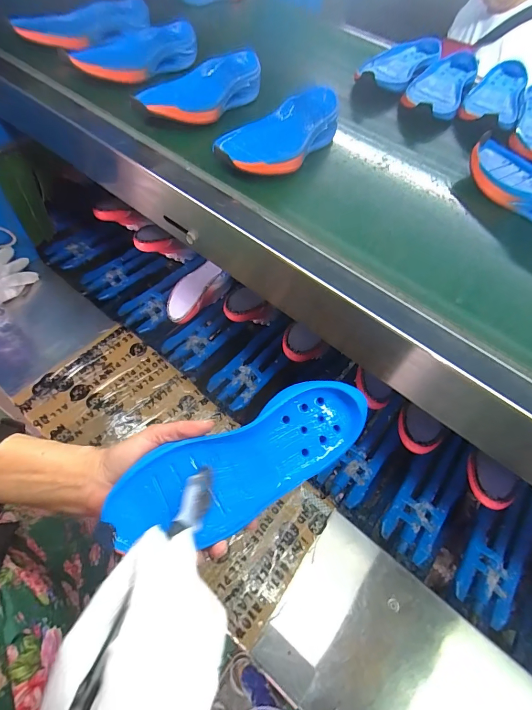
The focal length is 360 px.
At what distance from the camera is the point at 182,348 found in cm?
77.7

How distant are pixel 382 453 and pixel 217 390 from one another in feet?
1.164

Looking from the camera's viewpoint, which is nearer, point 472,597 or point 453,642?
point 472,597

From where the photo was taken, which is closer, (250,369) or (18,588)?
(18,588)

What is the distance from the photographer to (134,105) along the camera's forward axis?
1.557ft

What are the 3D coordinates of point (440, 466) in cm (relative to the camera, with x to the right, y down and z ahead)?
(33.1, 21.1, 68.5)

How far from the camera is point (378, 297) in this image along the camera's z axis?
1.196ft

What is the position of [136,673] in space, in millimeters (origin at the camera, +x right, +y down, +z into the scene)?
(-67, 163, 186)

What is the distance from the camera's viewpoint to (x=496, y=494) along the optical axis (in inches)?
22.61

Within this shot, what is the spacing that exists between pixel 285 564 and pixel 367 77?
785 mm

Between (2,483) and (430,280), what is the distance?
451 millimetres

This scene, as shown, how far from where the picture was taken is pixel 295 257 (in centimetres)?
37.8

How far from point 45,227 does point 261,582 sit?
88.6cm

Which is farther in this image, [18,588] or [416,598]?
[416,598]

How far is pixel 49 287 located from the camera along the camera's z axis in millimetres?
816

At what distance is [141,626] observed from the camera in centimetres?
20.3

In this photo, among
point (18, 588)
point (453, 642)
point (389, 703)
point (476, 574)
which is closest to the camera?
point (18, 588)

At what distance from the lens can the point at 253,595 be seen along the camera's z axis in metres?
0.529

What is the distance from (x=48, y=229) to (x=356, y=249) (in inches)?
31.37

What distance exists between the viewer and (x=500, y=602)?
0.597 metres

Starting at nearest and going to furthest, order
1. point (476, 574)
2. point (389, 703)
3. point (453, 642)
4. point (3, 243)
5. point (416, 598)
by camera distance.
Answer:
point (389, 703) → point (416, 598) → point (476, 574) → point (3, 243) → point (453, 642)

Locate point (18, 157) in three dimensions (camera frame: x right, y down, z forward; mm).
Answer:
(-515, -409, 751)

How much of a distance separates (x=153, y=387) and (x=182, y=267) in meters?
0.345
